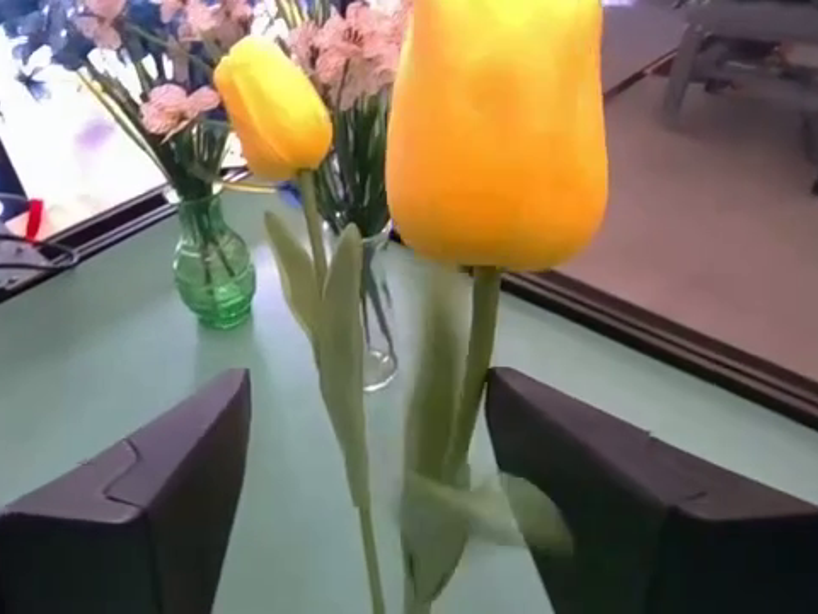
**Question:** For the yellow tulip bud seen at (496, 161), what's the left/right correction for the gripper?
**Answer:** right by 1.7 centimeters

**Question:** Based on the wrist camera, what up or down move of the end effector aligns it with the yellow tulip bud seen at (496, 161)?
**Answer:** up by 4.6 centimeters

**Question:** Distance of the yellow tulip bud seen at (496, 161) from the lens?
**Answer:** 9.3 centimeters

